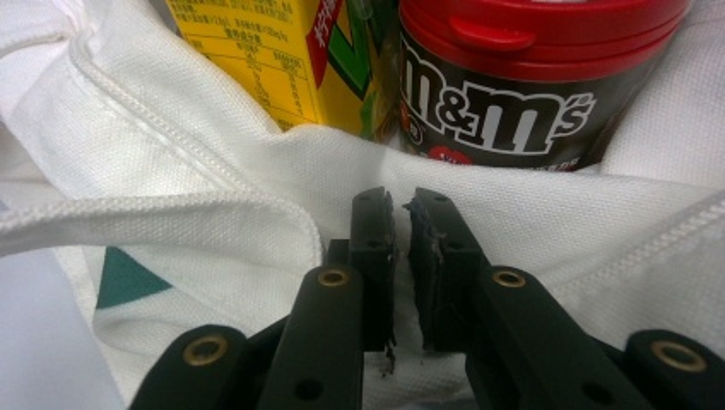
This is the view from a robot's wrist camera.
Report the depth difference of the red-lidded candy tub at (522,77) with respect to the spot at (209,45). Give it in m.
-0.025 meters
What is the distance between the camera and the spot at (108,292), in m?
0.101 meters
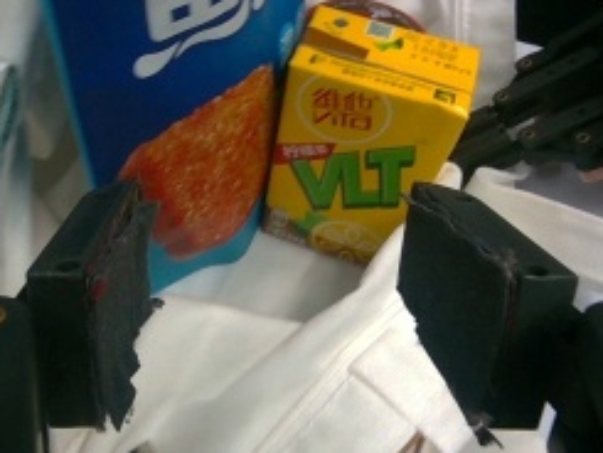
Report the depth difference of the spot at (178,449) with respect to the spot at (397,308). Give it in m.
-0.031 meters
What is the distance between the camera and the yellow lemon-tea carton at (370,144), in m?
0.205 meters
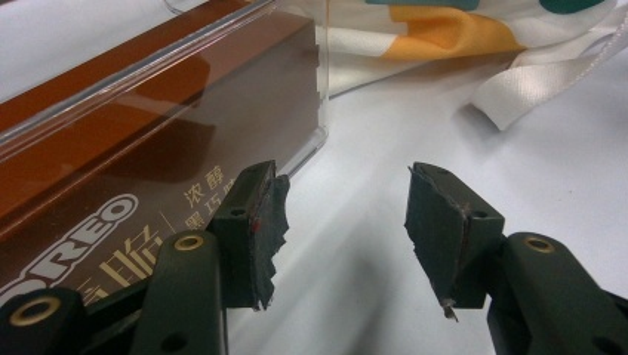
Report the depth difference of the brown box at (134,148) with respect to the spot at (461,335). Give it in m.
-0.024 meters
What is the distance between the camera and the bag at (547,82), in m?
0.124 meters
